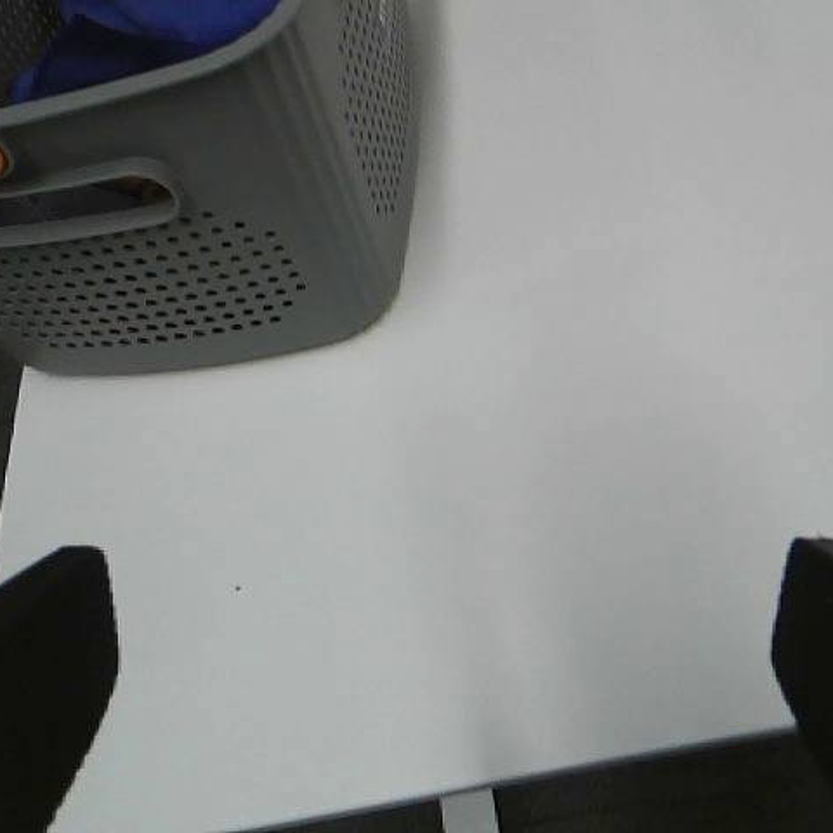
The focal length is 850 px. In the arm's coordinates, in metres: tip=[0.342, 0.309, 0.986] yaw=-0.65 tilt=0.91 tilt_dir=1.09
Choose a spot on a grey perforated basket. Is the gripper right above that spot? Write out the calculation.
Grey perforated basket: pixel (205, 262)
Where the gripper would land: (565, 786)
Offset right in the image: about -0.144 m
Offset up in the image: about 0.211 m
Image right, in the arm's axes = (cos(yaw), sin(yaw)) = (cos(-0.65), sin(-0.65)) = (0.796, -0.605)
Image up, in the arm's axes = (-sin(yaw), cos(yaw)) = (0.605, 0.796)
Move = offset right * image right + offset up * image up = -0.144 * (0.796, -0.605) + 0.211 * (0.605, 0.796) = (0.013, 0.255) m
Goal = tip + move = (0.342, 0.309) + (0.013, 0.255) = (0.355, 0.564) m
Distance to move = sqrt(0.013^2 + 0.255^2) = 0.255 m
Lined up (within 0.02 m)? 0.255 >= 0.02, so no
